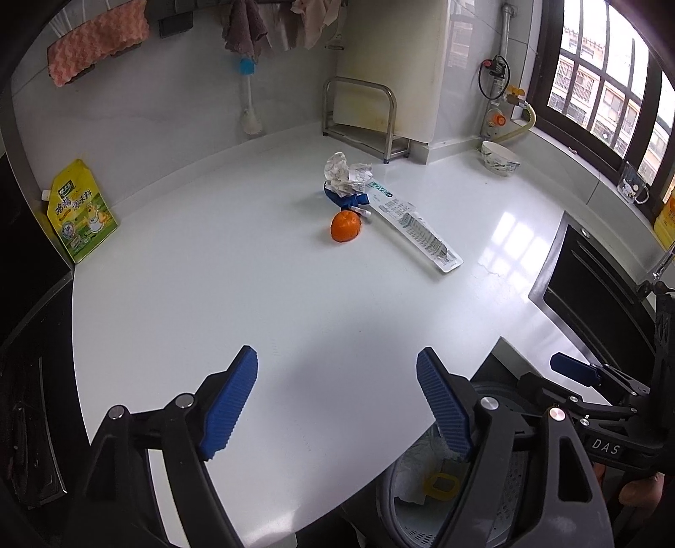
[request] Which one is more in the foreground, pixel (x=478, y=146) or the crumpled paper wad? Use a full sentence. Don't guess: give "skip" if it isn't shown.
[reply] Comparing pixel (x=478, y=146) with the crumpled paper wad, the nearer to the camera is the crumpled paper wad.
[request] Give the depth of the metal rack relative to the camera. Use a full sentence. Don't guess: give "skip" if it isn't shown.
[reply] Along the camera's viewing axis, the metal rack is 0.482m out.
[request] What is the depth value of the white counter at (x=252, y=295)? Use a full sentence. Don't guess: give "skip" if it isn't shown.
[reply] The white counter at (x=252, y=295) has a depth from the camera of 0.289m.
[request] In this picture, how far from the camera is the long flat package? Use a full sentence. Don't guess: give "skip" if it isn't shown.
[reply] The long flat package lies at roughly 0.339m from the camera.
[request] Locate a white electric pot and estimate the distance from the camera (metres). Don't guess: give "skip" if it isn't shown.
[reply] skip
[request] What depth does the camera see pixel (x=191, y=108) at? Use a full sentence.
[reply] Pixel (x=191, y=108) lies at roughly 0.355m from the camera.
